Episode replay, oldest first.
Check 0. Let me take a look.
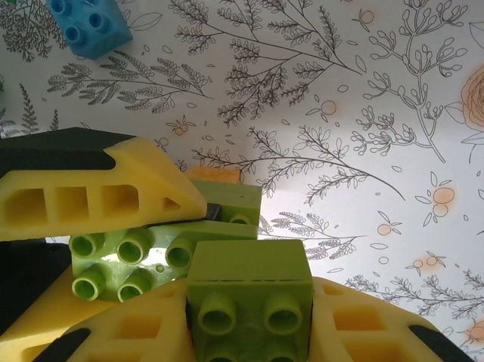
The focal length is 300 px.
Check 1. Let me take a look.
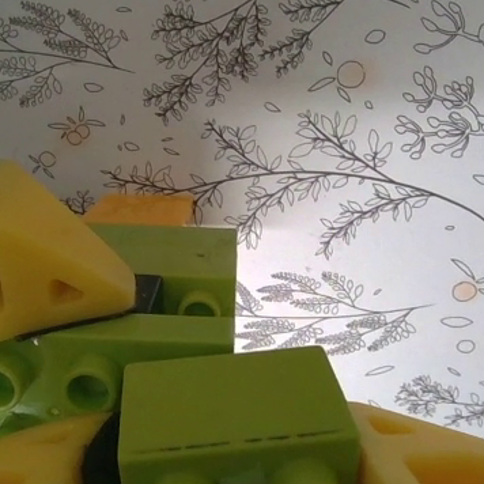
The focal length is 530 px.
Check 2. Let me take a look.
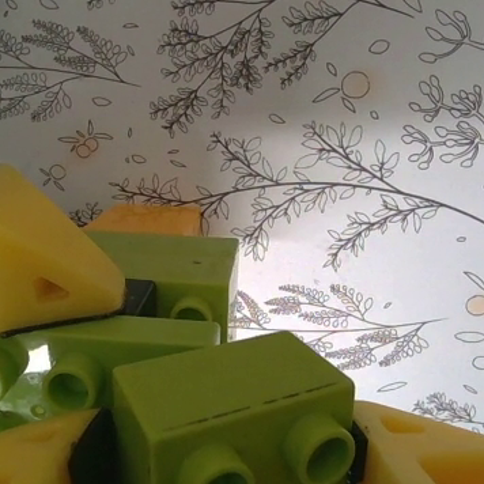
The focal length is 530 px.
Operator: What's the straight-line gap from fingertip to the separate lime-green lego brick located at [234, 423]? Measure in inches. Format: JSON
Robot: {"result_in": 0.9}
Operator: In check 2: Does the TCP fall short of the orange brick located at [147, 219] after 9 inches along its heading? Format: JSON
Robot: {"result": false}
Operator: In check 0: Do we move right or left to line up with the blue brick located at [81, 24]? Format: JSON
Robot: {"result": "left"}
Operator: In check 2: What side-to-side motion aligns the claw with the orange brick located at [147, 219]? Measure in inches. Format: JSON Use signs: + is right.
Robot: {"right_in": -0.9}
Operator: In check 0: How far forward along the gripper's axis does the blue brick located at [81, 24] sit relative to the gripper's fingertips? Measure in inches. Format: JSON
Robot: {"result_in": 4.7}
